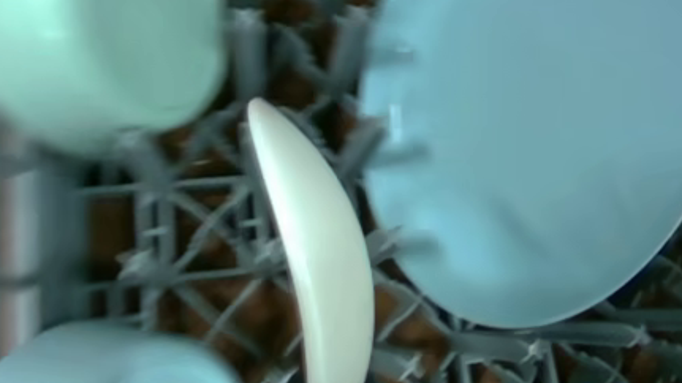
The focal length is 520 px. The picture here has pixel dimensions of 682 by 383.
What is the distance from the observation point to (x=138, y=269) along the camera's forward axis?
10.66 inches

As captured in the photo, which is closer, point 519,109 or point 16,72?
point 16,72

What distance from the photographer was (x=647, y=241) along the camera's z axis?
15.7 cm

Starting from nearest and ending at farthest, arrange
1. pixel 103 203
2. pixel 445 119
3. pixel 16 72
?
pixel 16 72 < pixel 445 119 < pixel 103 203

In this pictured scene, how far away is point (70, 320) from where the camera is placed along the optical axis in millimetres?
254

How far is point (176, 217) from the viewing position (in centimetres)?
28.7

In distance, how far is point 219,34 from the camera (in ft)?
0.826

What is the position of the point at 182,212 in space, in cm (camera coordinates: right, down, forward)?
(-9.0, 1.2, 28.8)

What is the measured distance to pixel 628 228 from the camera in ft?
0.544

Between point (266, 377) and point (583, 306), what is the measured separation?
0.174m

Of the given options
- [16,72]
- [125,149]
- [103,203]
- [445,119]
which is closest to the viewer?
[16,72]

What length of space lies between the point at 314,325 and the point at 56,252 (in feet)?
0.713

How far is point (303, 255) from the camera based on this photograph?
78 mm

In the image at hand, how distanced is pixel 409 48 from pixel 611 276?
161 millimetres

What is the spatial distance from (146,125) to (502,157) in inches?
6.12

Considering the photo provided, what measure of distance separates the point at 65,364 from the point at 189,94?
124 millimetres

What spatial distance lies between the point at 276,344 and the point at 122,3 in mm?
187

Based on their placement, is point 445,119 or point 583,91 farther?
point 445,119

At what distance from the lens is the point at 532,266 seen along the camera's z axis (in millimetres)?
199

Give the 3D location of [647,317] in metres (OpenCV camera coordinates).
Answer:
(0.172, 0.071, 0.287)

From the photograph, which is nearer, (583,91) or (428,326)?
(583,91)

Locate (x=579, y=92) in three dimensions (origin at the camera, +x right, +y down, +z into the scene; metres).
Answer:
(0.090, -0.037, 0.195)

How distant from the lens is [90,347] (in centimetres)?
17.8
